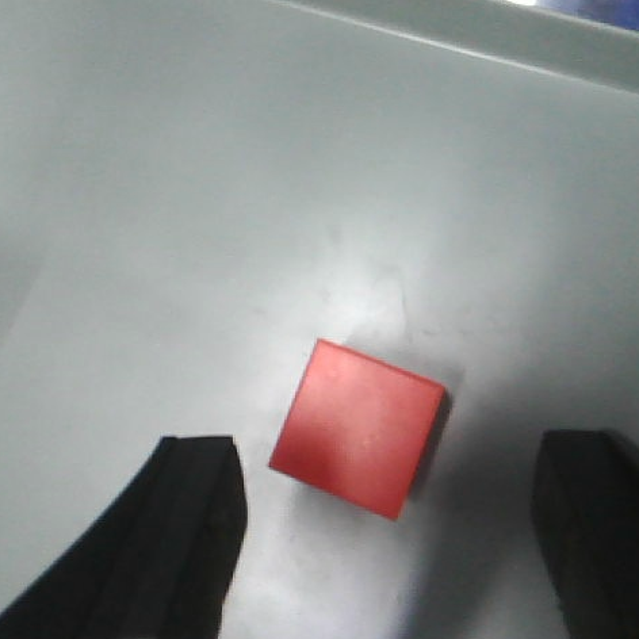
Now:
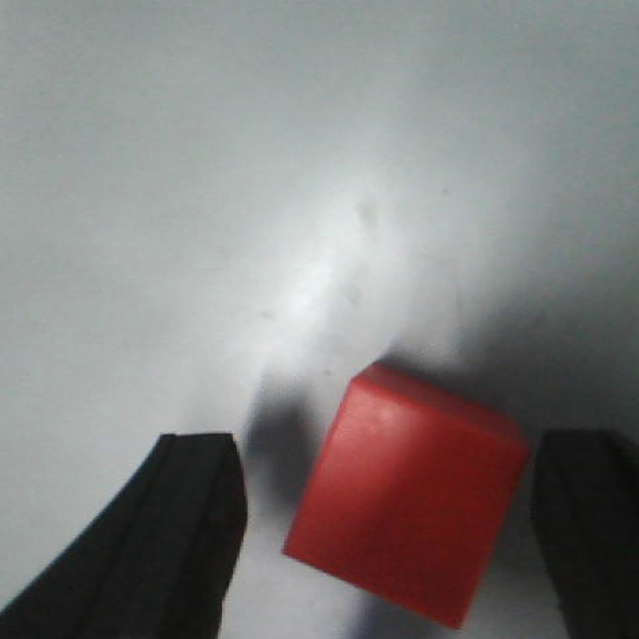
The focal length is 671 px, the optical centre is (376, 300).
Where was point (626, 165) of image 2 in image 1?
[525, 196]
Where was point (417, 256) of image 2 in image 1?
[373, 265]
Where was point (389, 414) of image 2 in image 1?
[345, 364]
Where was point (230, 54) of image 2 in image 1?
[232, 117]
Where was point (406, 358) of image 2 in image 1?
[364, 341]
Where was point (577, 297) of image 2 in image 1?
[492, 293]
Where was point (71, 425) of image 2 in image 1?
[103, 401]
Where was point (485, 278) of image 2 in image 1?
[423, 280]
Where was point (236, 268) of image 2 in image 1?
[234, 277]
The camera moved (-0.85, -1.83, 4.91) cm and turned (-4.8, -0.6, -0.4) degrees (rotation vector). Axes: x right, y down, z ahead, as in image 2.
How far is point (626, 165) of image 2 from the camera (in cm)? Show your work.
Match in image 1: (525, 196)
Lens distortion: small
Corrected for the turn = (525, 196) rotated by (4.8, 0.6, 0.4) degrees = (536, 138)
Disparity in x = 536 - 626 = -90 px
Pixels from centre = 536 - 376 = 160 px
Depth = (focal length * move right - pixels from centre * move ahead) / disparity = (671 * (-0.85) - 160 * 4.91) / (-90) = (-570.35 - 785.6) / (-90) = -1355.95 / (-90) = 15.1 cm
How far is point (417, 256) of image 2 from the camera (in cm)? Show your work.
Match in image 1: (373, 265)
Lens distortion: small
Corrected for the turn = (373, 265) rotated by (4.8, 0.6, 0.4) degrees = (380, 208)
Disparity in y = 208 - 256 = -48 px
Pixels from centre = 208 - 300 = -92 px
Depth = (focal length * move down - pixels from centre * move ahead) / disparity = (671 * (-1.83) - (-92) * 4.91) / (-48) = (-1227.93 - (-451.72)) / (-48) = -776.21 / (-48) = 16.2 cm
